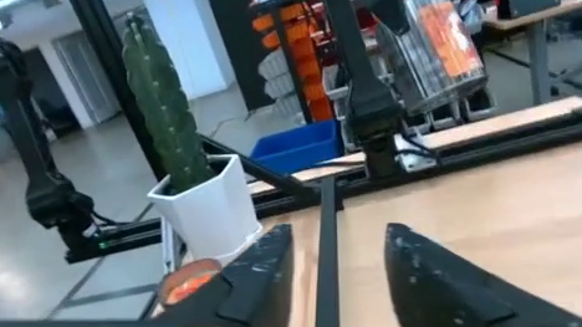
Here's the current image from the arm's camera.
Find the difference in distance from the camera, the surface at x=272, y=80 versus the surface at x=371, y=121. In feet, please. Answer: ~7.1 ft
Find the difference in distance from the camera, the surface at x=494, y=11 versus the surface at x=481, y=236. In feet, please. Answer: ~6.1 ft
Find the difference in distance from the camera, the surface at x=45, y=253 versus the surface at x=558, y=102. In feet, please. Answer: ~8.6 ft
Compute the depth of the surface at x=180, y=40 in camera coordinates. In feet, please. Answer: ~17.3 ft
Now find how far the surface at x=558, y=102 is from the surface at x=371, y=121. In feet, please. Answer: ~1.3 ft
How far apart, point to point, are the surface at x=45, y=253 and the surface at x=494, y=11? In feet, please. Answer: ~12.2 ft
